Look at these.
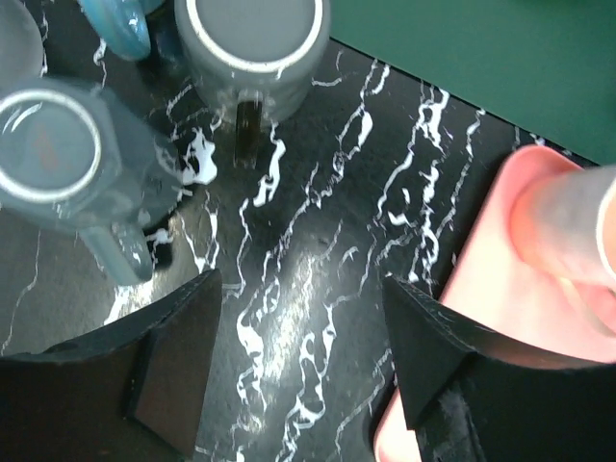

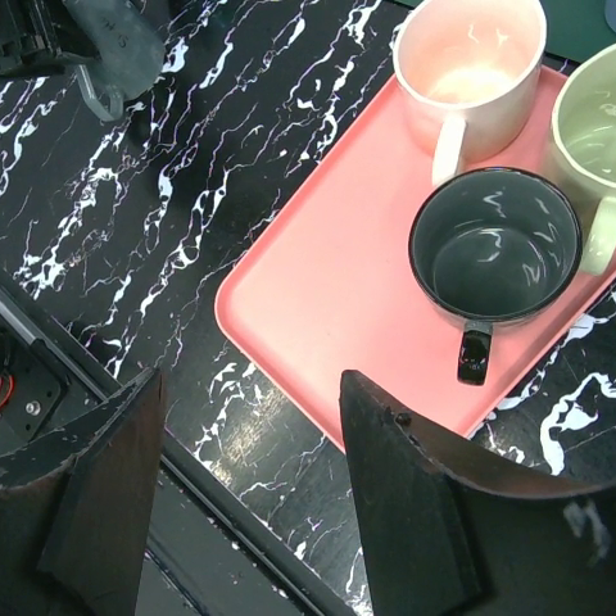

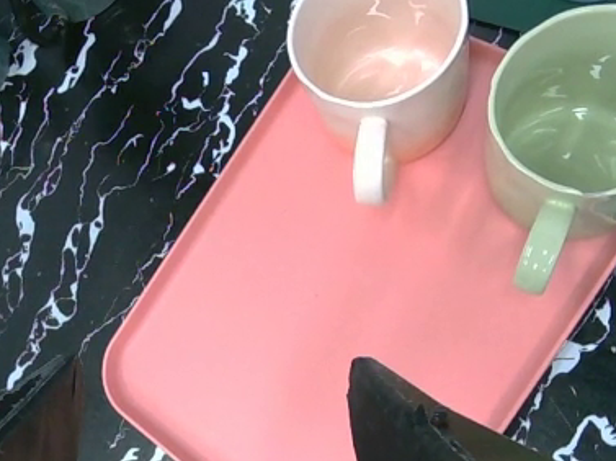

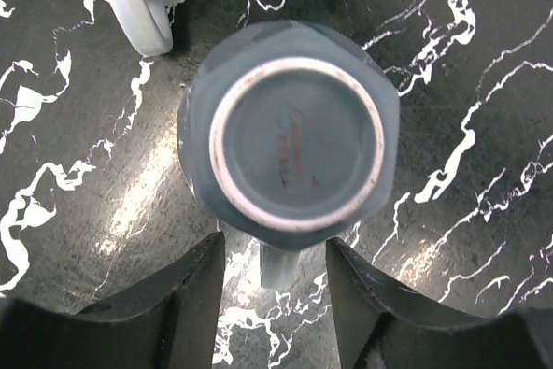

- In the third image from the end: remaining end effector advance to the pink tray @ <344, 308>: 17.4 centimeters
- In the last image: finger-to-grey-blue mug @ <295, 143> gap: 6.2 centimeters
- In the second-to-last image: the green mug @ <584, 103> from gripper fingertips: 28.9 centimeters
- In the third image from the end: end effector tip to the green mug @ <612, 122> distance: 32.2 centimeters
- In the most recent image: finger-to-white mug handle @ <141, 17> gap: 10.6 centimeters
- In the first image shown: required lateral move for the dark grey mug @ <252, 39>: left
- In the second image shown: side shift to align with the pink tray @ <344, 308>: 7.0 centimeters to the right
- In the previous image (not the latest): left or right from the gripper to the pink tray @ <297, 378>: right
